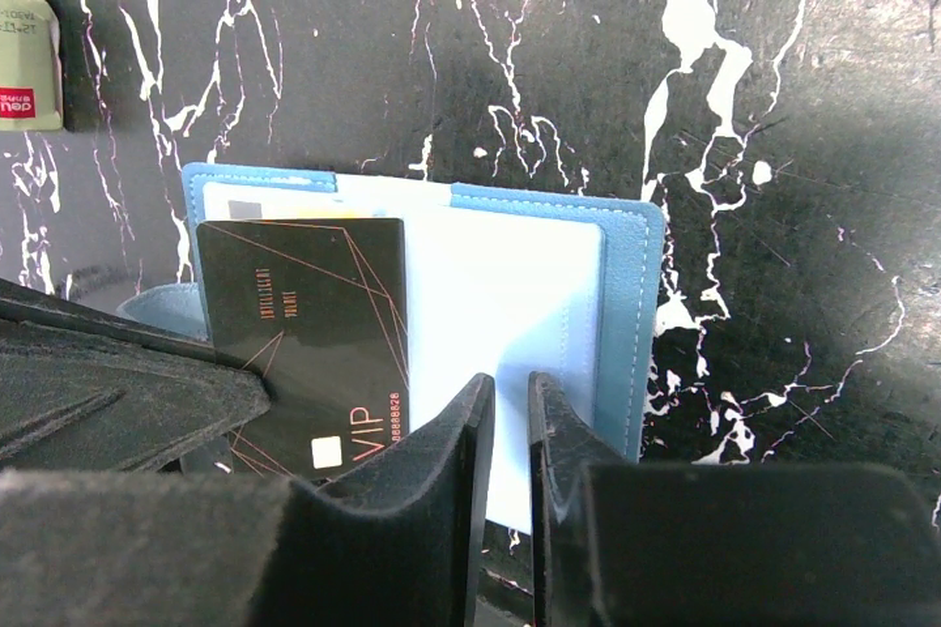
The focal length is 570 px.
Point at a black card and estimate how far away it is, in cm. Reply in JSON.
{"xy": [303, 277], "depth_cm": 16.3}
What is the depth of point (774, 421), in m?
0.133
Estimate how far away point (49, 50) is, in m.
0.234
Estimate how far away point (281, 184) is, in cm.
17.6
